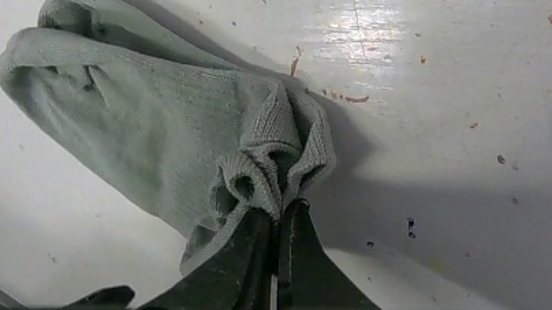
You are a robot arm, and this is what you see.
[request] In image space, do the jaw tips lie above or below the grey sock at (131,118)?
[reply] Below.
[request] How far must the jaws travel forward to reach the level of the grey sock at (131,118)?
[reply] 42 millimeters.
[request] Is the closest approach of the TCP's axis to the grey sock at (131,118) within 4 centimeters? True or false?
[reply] False.
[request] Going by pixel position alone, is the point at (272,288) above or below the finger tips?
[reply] Below.
